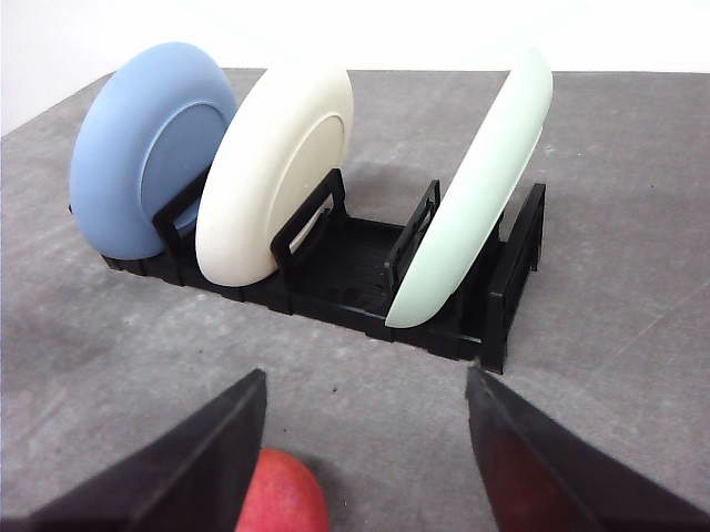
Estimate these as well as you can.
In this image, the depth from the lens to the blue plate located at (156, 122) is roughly 39.3 centimeters.
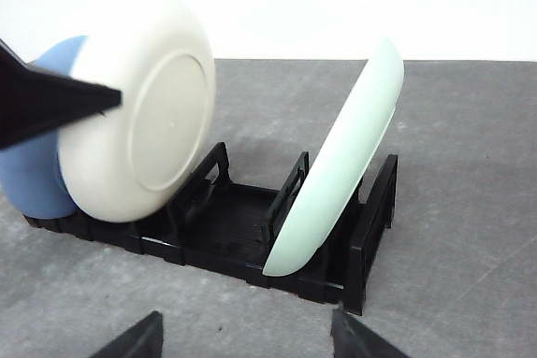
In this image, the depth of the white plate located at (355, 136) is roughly 24.4 centimeters.
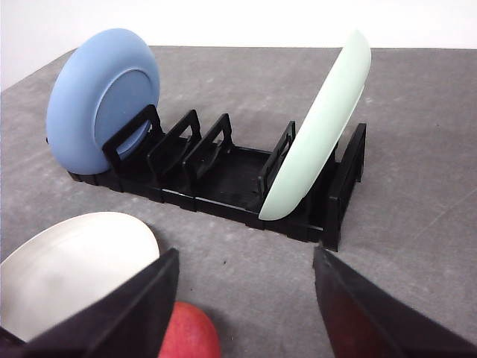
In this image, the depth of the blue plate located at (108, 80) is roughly 39.7 centimeters.
